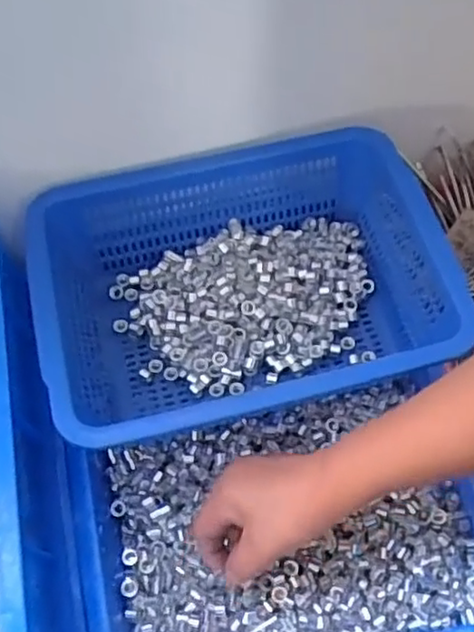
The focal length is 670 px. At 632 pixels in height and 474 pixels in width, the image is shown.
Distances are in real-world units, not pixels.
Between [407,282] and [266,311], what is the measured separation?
4.70 inches

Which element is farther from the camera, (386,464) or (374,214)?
(374,214)

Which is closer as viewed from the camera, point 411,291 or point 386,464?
point 386,464

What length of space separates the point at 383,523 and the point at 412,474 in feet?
0.400

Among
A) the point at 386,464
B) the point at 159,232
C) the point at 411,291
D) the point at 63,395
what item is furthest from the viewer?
the point at 159,232

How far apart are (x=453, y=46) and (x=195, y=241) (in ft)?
0.900

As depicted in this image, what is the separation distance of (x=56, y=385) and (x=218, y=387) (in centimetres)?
14.1

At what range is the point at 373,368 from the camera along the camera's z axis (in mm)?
461

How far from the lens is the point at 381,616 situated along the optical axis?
48.2 cm

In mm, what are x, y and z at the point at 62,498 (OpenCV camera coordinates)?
(-130, 137, 505)

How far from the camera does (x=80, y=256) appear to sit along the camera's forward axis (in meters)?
0.585

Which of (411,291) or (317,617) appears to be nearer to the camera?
(317,617)

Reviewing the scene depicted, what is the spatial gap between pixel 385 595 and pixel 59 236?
38.0 cm

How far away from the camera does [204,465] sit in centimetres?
54.5

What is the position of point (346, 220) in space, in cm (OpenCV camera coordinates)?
(10.2, -8.9, 63.0)

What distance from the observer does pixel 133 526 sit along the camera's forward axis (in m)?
0.540

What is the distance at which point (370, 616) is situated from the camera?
48.0cm

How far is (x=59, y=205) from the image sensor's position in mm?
555

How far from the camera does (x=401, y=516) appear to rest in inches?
19.75

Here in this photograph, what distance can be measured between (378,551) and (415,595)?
0.135ft

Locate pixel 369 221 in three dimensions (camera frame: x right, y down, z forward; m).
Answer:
(0.119, -0.085, 0.607)

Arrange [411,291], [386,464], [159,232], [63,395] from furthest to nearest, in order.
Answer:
[159,232] → [411,291] → [63,395] → [386,464]

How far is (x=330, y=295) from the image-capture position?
586 mm
